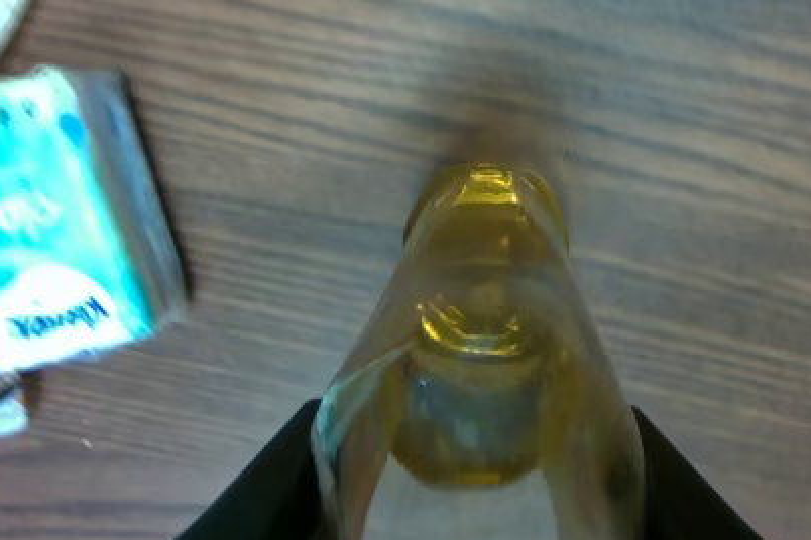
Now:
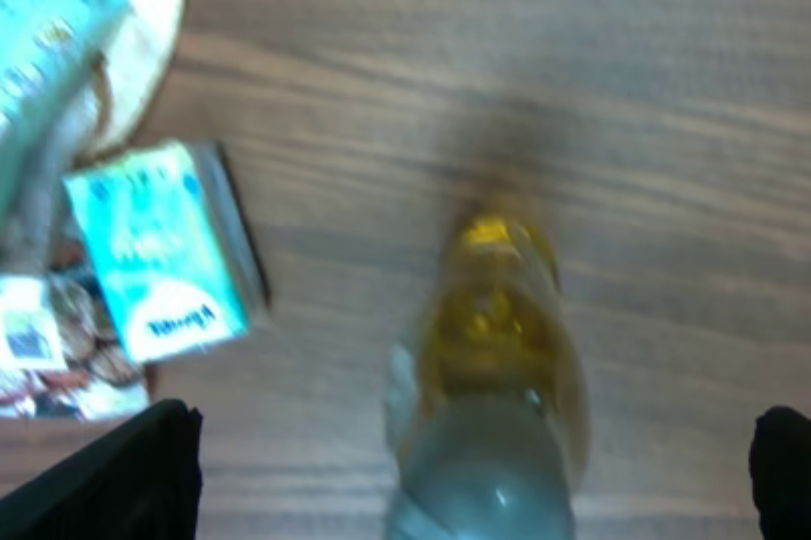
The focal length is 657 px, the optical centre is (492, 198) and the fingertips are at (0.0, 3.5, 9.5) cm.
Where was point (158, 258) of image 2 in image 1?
[26, 231]
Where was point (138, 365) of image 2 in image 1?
[8, 374]
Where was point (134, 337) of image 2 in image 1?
out of view
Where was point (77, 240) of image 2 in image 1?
out of view
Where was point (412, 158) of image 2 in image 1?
[389, 102]
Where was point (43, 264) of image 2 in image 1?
out of view
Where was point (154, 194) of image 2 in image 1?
[19, 140]
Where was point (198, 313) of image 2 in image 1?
[84, 307]
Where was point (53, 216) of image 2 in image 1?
out of view
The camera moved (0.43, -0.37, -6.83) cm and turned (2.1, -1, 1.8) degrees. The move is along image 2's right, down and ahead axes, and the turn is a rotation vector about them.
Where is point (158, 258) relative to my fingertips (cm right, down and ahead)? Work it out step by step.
Match in image 1: (26, 231)
Lens distortion: small
With the camera's turn undone = (26, 231) rotated by (-2.1, 1, -1.8) degrees = (43, 269)
Shift in x = 43 - 158 = -115 px
Pixels from centre = 43 - 492 = -449 px
Depth = (focal length * move right - pixels from centre * move ahead) / shift = (657 * 0.43 - (-449) * (-6.83)) / (-115) = (282.51 - 3066.67) / (-115) = -2784.16 / (-115) = 24.2 cm
Right of the camera ≈ -12.4 cm
Down from the camera ≈ 2.3 cm
From the fingertips = (right, down, depth) - fingertips = (-12.4, 2.3, 24.2) - (0.0, 3.5, 9.5) = (-12.4, -1.2, 14.7) cm
Would closing now pinch that exact spot? no
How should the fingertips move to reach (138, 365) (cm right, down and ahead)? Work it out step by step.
Match in image 1: (8, 374)
Lens distortion: small
With the camera's turn undone = (8, 374) rotated by (-2.1, 1, -1.8) degrees = (26, 413)
Shift in x = 26 - 138 = -112 px
Pixels from centre = 26 - 492 = -466 px
Depth = (focal length * move right - pixels from centre * move ahead) / shift = (657 * 0.43 - (-466) * (-6.83)) / (-112) = (282.51 - 3182.78) / (-112) = -2900.27 / (-112) = 25.9 cm
Right of the camera ≈ -14.1 cm
Down from the camera ≈ 6.7 cm
From the fingertips = (right, down, depth) - fingertips = (-14.1, 6.7, 25.9) - (0.0, 3.5, 9.5) = (-14.1, 3.2, 16.4) cm
Would closing now pinch that exact spot? no
